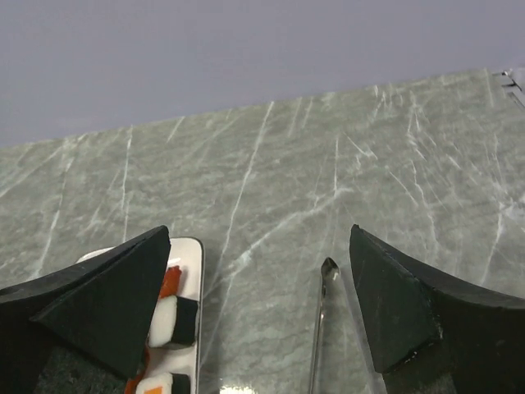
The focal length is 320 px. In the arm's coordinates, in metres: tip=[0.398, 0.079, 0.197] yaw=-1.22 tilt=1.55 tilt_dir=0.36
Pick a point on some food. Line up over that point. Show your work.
Food: at (172, 382)
Going straight down, the gripper lands at: (303, 341)
Offset right in the image ≈ -0.100 m
Offset up in the image ≈ -0.038 m
Image right, in the arm's axes = (cos(yaw), sin(yaw)) = (cos(-1.22), sin(-1.22)) = (0.344, -0.939)
Image up, in the arm's axes = (-sin(yaw), cos(yaw)) = (0.939, 0.344)
Move = offset right × image right + offset up × image up = -0.100 × (0.344, -0.939) + (-0.038) × (0.939, 0.344) = (-0.070, 0.081) m
New position = tip + move = (0.398, 0.079) + (-0.070, 0.081) = (0.328, 0.160) m
Distance to move = √((-0.070)² + 0.081²) = 0.107 m
Already lined up (within 0.02 m)? 0.107 ≥ 0.02, so no
